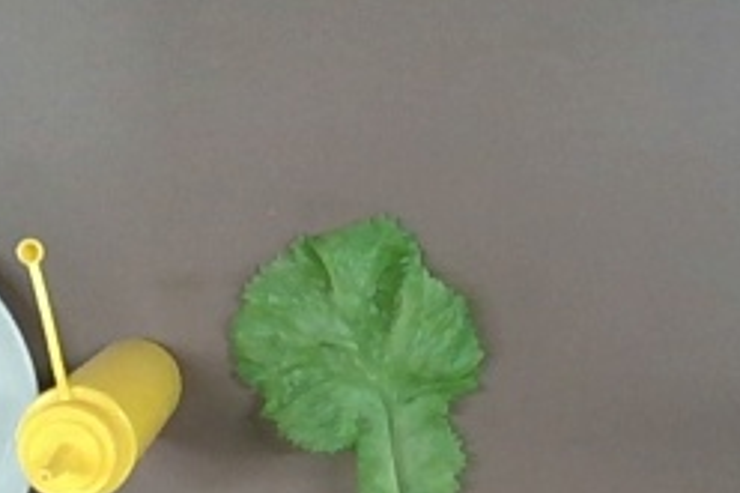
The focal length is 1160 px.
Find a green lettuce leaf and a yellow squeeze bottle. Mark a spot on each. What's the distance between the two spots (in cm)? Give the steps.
Green lettuce leaf: at (356, 348), depth ≈ 56.7 cm
Yellow squeeze bottle: at (85, 431), depth ≈ 43.8 cm
Offset across the image ≈ 11.0 cm
Depth offset = 56.7 − 43.8 = 12.9 cm
Distance = √(offset across the image² + depth offset²) = √(11.0² + 12.9²) = 17.0 cm
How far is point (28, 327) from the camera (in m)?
0.582
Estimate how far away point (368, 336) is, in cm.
56.7
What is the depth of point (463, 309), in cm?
56.7
